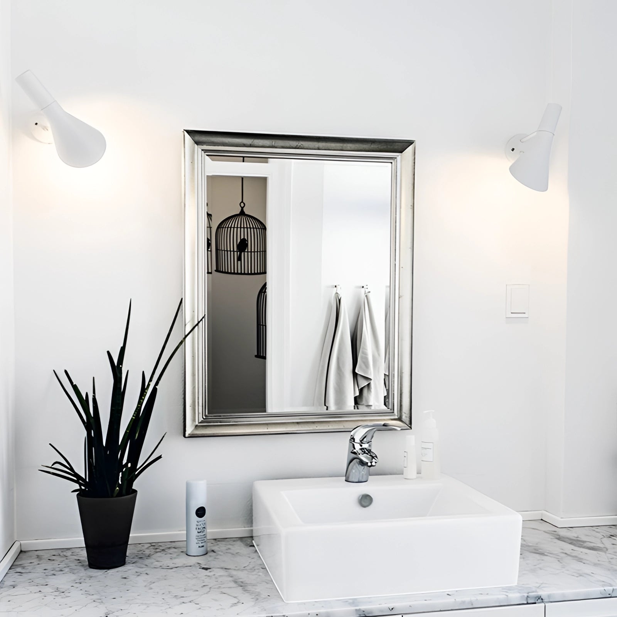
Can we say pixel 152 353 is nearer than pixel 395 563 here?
No

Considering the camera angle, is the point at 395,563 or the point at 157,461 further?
the point at 157,461

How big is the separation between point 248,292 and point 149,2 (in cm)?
72

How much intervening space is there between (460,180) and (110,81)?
0.90 meters

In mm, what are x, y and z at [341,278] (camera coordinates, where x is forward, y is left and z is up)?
(1610, -82, 74)

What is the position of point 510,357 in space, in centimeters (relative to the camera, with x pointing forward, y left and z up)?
(171, -54, -13)

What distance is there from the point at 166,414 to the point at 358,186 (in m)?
0.74

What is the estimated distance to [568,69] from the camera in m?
1.65

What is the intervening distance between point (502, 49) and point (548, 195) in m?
0.41

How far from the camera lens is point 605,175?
1.67 meters

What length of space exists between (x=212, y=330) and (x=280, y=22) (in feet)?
2.54

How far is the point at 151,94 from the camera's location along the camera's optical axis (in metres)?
1.52

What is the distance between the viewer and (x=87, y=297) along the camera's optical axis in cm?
149

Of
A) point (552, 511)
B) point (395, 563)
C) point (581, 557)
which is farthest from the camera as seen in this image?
point (552, 511)

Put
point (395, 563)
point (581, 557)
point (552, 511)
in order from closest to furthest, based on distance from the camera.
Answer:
point (395, 563) → point (581, 557) → point (552, 511)

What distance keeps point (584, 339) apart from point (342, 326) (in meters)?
0.64

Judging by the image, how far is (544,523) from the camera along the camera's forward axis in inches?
66.3

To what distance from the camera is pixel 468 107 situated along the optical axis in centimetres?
168

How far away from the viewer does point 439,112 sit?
5.45ft

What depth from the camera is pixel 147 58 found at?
1513 millimetres

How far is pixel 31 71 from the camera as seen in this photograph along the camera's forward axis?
1.37m

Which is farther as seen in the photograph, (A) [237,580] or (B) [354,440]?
(B) [354,440]

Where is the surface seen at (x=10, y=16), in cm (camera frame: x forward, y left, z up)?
(145, 68, 66)
